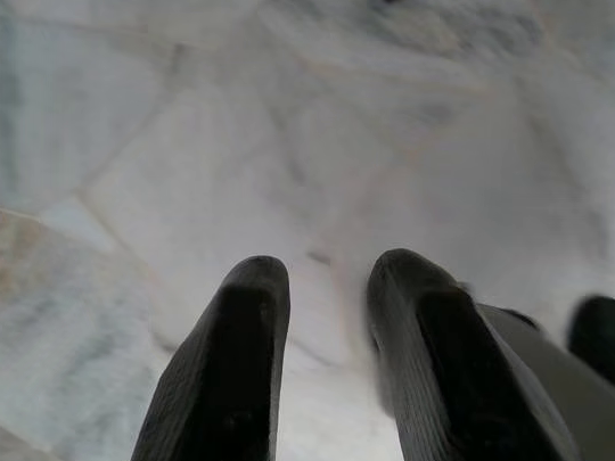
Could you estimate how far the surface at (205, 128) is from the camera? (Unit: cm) 69.7
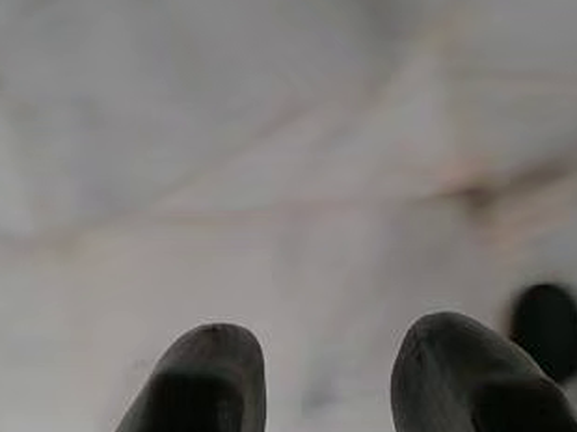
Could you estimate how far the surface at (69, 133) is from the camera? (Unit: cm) 79.4
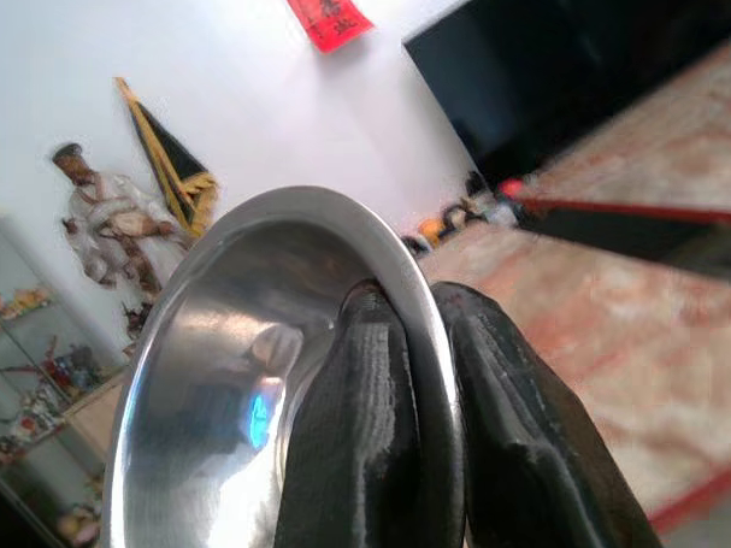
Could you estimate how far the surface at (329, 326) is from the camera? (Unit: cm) 14.4
